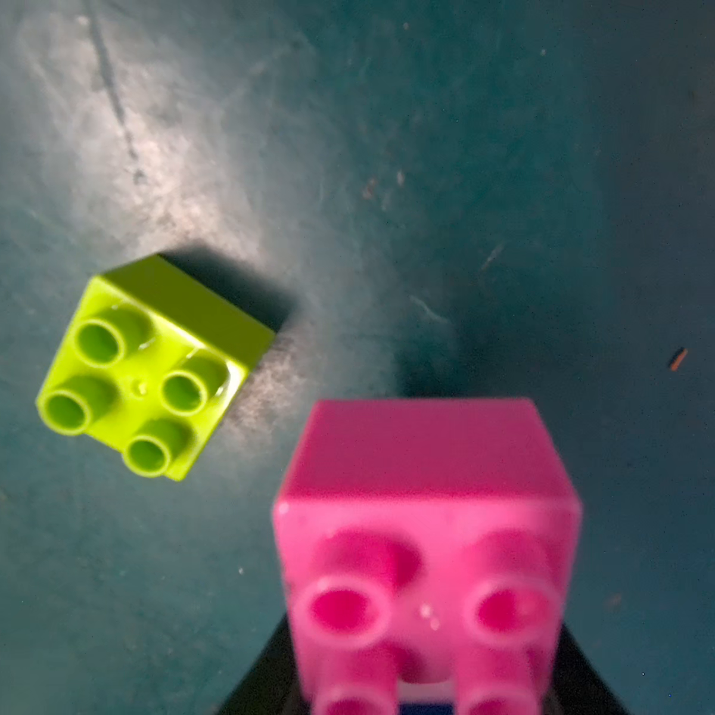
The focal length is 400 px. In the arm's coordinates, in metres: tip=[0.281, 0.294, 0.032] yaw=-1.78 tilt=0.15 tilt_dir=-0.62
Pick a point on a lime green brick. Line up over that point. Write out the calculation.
Lime green brick: at (158, 353)
Where the gripper would land: (420, 508)
Error right in the picture ≈ -0.054 m
Error up in the picture ≈ 0.053 m
Picture right, in the arm's axes = (cos(yaw), sin(yaw)) = (cos(-1.78), sin(-1.78)) = (-0.208, -0.978)
Picture up, in the arm's axes = (-sin(yaw), cos(yaw)) = (0.978, -0.208)
Move = error right · picture right + error up · picture up = -0.054 · (-0.208, -0.978) + 0.053 · (0.978, -0.208) = (0.063, 0.042) m
Goal = tip + move = (0.281, 0.294) + (0.063, 0.042) = (0.344, 0.336) m
Length of the move = √(0.063² + 0.042²) = 0.076 m
Already lined up (within 0.02 m)? 0.076 ≥ 0.02, so no
